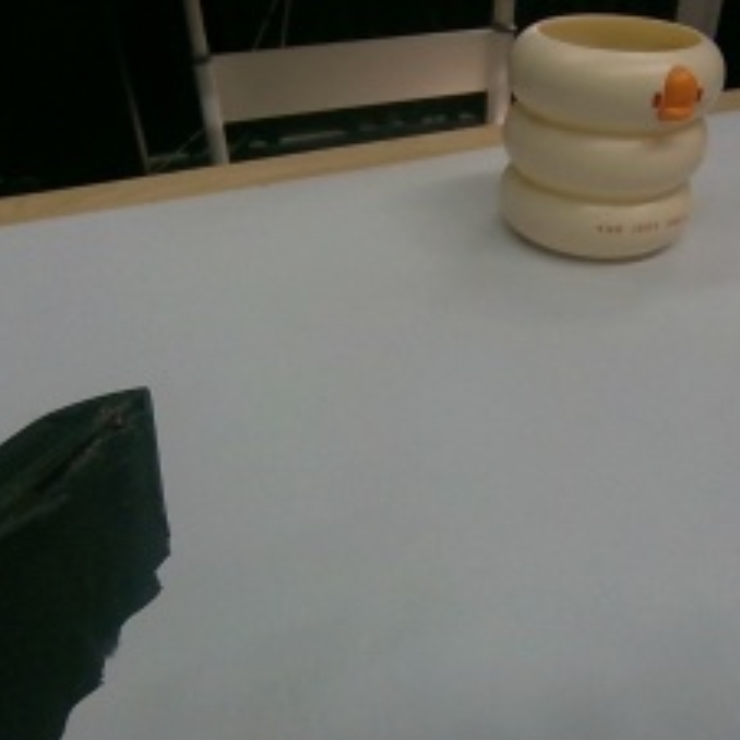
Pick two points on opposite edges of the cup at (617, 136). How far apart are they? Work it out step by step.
Real size ≈ 9.5 cm
Opposite edges: (505, 130), (704, 142)
Apparent size = √((704 − 505)² + (142 − 130)²) = 199 px
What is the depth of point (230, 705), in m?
0.179
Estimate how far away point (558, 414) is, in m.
0.269
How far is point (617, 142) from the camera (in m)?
0.322
